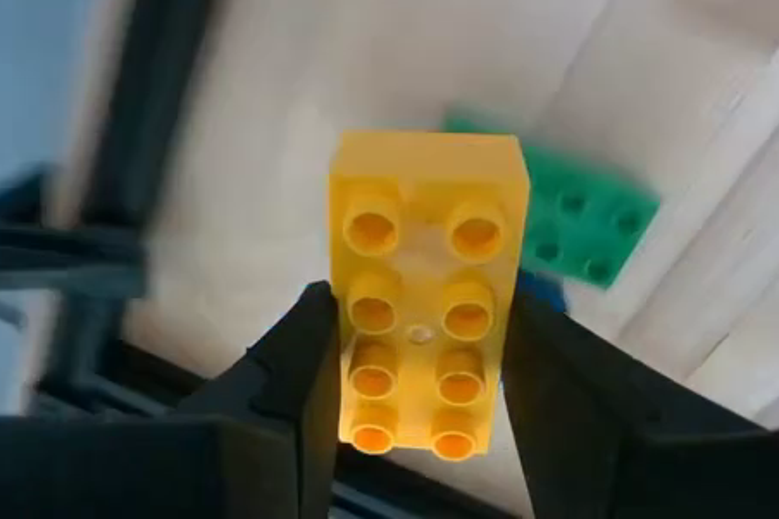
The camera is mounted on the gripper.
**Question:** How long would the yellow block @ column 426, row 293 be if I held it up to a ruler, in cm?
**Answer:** Approximately 6.2 cm

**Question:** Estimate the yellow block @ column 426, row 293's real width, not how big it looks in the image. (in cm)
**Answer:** Approximately 3.1 cm

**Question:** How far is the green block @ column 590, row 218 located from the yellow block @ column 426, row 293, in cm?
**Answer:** Approximately 8.0 cm

